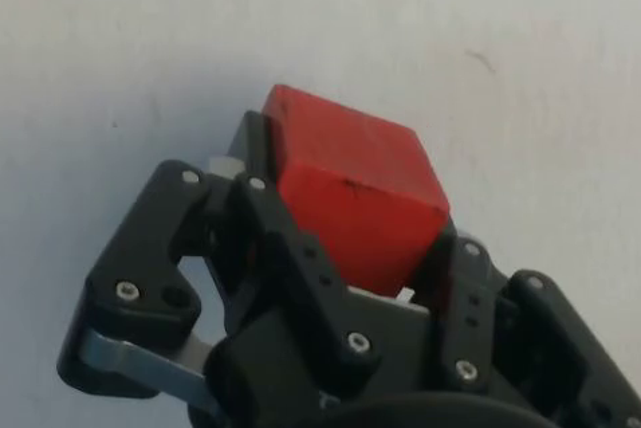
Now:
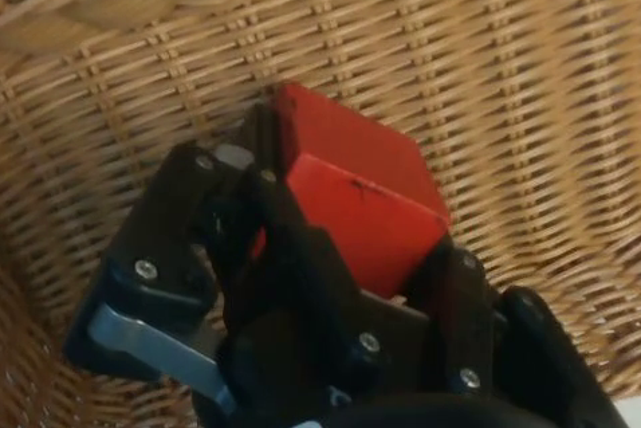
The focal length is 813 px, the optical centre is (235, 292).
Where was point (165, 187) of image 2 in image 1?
moved
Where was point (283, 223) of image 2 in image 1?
moved
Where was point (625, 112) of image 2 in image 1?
out of view
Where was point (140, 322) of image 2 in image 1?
moved
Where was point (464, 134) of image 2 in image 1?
out of view
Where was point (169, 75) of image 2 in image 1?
out of view
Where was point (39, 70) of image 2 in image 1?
out of view
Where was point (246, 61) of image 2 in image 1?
out of view
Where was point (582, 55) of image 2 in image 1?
out of view
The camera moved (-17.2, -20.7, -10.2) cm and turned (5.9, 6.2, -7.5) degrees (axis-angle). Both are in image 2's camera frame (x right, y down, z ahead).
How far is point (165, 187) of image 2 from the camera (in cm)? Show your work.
In image 1: it moved, so can't triangulate
Estimated depth ≈ 18.1 cm
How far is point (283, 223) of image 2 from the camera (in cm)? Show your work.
In image 1: it moved, so can't triangulate
Estimated depth ≈ 17.3 cm
